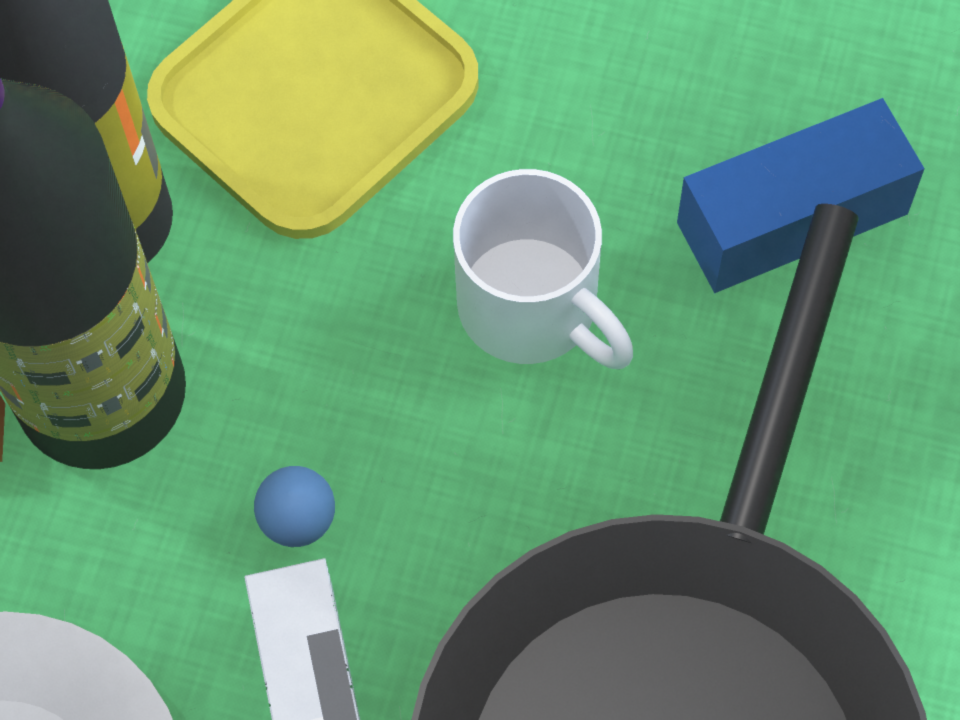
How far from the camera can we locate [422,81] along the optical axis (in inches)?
46.08

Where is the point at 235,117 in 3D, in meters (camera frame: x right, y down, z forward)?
(-0.132, -0.131, 1.163)

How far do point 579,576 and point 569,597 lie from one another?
0.041 ft

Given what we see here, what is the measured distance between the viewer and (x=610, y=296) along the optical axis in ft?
3.68

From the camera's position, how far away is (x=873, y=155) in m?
1.09

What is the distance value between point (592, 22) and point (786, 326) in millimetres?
237

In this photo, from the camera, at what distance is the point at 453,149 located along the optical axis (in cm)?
115.7

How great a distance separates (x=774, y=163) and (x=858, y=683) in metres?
0.27

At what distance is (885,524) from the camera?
3.510ft

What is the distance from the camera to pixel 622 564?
104.0 centimetres

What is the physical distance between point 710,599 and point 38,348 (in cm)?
34.6

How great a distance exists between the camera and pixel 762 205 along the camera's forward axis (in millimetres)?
1084

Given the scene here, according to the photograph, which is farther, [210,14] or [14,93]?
[210,14]

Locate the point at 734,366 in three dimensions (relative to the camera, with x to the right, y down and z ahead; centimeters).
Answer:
(13.0, 0.3, 110.5)

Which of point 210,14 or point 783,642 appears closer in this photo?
point 783,642

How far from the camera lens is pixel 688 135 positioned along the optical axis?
1.16 meters

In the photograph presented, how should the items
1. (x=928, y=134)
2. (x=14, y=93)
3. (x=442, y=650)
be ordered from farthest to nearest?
(x=928, y=134) → (x=442, y=650) → (x=14, y=93)

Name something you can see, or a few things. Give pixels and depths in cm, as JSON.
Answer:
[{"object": "ball", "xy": [294, 506], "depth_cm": 103.7}, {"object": "block", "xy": [785, 188], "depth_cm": 108.8}]
